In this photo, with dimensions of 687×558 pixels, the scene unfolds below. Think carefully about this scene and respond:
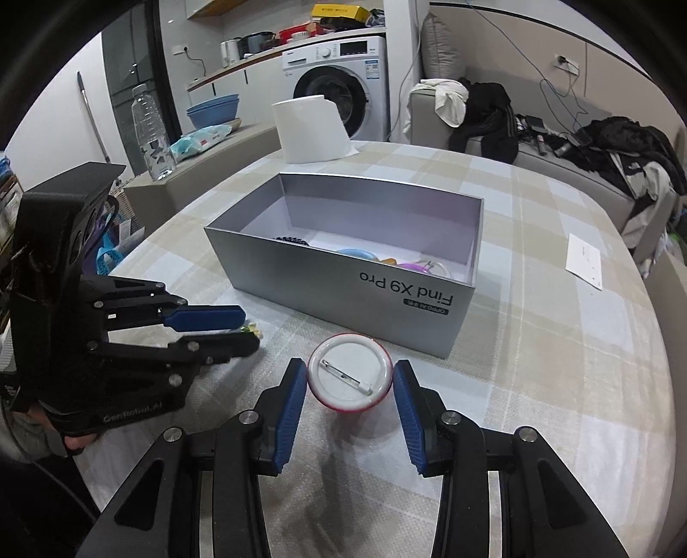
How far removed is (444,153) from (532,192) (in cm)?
18.9

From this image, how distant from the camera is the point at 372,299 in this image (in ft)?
0.471

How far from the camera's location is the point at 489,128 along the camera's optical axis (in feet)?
2.762

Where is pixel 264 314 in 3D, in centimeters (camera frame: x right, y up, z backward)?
(-6.6, -1.2, -19.3)

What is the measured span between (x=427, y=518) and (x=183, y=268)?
30.3 cm

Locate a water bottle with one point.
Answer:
[148,133]

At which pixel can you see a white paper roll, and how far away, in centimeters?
(311, 129), 38.1 centimeters

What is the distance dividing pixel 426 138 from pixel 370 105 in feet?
1.314

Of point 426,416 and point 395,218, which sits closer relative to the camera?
point 426,416

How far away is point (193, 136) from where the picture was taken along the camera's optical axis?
16.99 inches

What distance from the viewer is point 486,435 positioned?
7.0cm

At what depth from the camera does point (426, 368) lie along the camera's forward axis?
0.154 m

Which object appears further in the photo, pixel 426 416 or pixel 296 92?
pixel 296 92

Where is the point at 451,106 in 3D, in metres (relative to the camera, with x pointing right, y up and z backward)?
(0.393, 0.753, -0.783)

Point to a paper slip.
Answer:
(584,260)

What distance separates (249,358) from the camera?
16.7cm

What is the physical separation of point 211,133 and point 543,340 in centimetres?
71.3

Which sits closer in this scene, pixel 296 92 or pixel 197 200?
pixel 197 200

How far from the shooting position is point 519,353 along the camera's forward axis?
15.0 cm

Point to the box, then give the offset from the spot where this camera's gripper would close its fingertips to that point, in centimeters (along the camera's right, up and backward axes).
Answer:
(344, 275), offset (-0.5, 4.8, -1.0)

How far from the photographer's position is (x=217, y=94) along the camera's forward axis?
1.386 m
